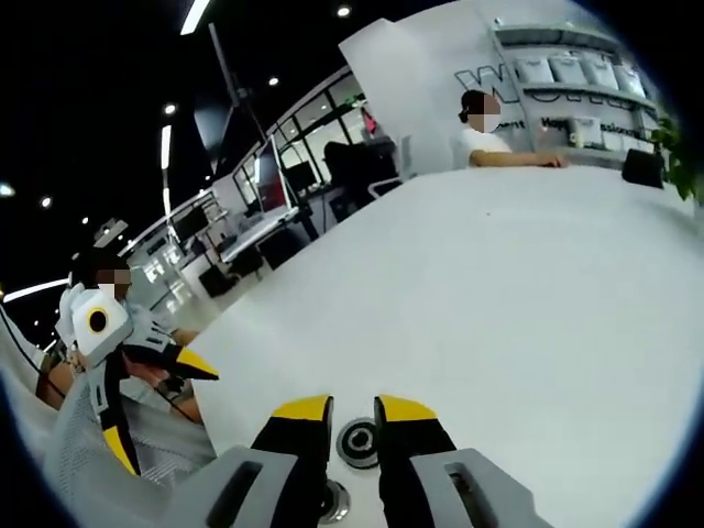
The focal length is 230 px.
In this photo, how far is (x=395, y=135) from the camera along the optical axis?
195.0cm

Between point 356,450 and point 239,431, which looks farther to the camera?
point 239,431

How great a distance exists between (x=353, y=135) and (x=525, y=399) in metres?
3.565

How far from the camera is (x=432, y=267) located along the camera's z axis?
337mm

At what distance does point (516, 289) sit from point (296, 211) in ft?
1.923

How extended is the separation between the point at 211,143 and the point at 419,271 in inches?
31.29

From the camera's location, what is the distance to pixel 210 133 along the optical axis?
55.0cm

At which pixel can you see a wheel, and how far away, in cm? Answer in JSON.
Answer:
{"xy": [359, 442], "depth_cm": 14.1}

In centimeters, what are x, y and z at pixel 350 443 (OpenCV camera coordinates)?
(-0.3, 12.1, 14.2)

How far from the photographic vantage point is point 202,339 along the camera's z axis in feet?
1.424

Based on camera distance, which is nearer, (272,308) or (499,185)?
(272,308)

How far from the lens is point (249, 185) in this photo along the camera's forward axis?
431.8 cm

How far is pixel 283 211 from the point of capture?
0.663m

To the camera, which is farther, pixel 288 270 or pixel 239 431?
pixel 288 270

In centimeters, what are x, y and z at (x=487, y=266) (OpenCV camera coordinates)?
(18.5, -1.9, 28.5)

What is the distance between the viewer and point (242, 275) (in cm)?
320.2

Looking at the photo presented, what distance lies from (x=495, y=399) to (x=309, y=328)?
255 mm

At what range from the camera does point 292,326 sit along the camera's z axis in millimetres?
348
